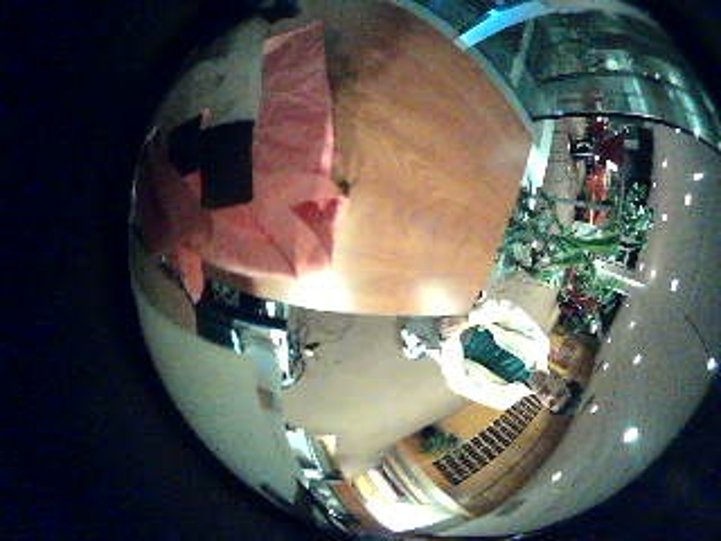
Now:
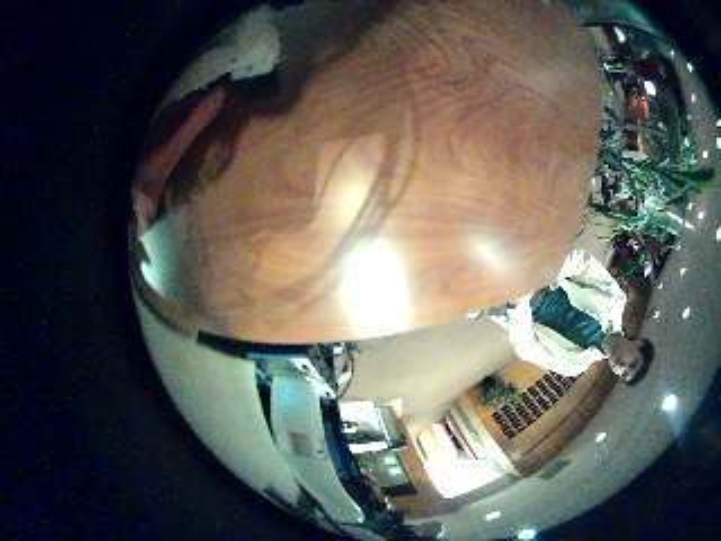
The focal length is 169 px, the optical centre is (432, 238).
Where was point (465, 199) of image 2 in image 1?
[408, 248]
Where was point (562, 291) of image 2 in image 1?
[488, 333]
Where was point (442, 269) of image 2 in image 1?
[392, 279]
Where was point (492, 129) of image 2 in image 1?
[426, 220]
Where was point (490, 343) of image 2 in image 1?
[428, 389]
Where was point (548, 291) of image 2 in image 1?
[476, 331]
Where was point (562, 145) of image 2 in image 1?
[469, 227]
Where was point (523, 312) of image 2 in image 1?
[455, 347]
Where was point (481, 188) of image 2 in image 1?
[416, 245]
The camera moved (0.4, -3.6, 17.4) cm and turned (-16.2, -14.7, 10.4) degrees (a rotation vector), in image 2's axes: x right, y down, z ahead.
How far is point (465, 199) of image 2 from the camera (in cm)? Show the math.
In image 1: (408, 248)
Lens distortion: small
With the camera's turn undone = (408, 248) rotated by (16.2, 14.7, -10.4) degrees = (449, 200)
Parallax in x = 449 - 465 = -16 px
Pixels from centre = 449 - 432 = 17 px
Depth = (focal length * move right - pixels from centre * move ahead) / parallax = (169 * 0.4 - 17 * 17.4) / (-16) = (67.6 - 295.8) / (-16) = -228.2 / (-16) = 14.3 cm
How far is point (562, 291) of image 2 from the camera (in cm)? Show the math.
In image 1: (488, 333)
Lens distortion: too large to triangulate
Depth by eye ~ 59.7 cm
